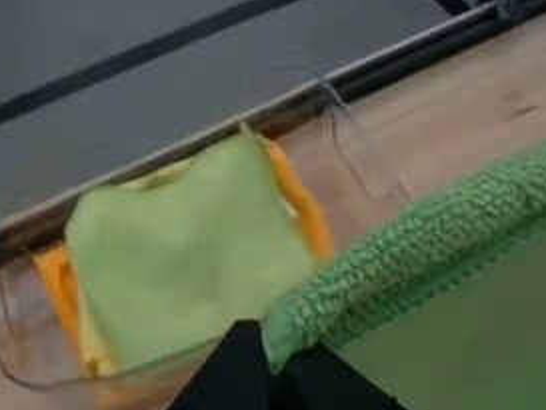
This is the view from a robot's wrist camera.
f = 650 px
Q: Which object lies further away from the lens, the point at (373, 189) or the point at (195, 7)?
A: point at (195, 7)
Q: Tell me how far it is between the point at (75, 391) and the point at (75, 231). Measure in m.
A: 0.111
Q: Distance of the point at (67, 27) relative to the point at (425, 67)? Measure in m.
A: 1.516
